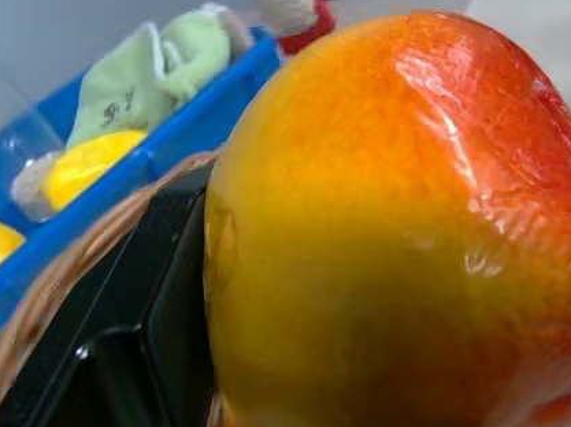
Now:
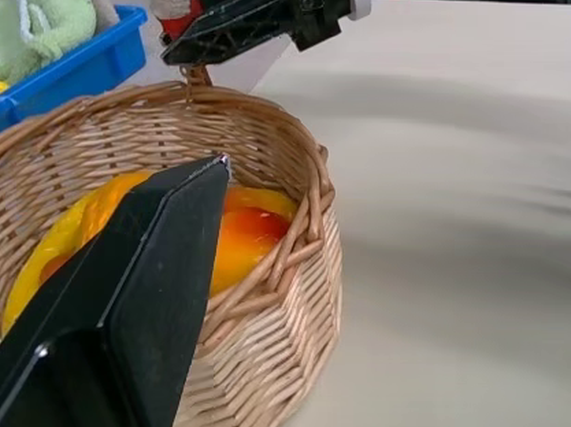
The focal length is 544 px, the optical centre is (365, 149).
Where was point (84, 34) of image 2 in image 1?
[217, 66]
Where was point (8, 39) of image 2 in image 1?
[146, 82]
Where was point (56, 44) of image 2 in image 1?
[188, 82]
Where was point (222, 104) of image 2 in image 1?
hidden
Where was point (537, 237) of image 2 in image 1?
out of view
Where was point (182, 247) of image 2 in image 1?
on the gripper
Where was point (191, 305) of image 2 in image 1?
on the gripper
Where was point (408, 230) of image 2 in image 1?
out of view
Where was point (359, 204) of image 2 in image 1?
out of view
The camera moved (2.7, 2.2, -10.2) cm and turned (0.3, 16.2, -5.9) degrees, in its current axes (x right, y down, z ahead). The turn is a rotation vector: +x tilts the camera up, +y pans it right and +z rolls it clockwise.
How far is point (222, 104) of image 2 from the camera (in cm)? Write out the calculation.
Same point in image 1: hidden, so can't triangulate
Estimated depth ≈ 32.3 cm
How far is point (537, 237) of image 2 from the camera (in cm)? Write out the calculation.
Same point in image 1: out of view, so can't triangulate
Estimated depth ≈ 34.3 cm
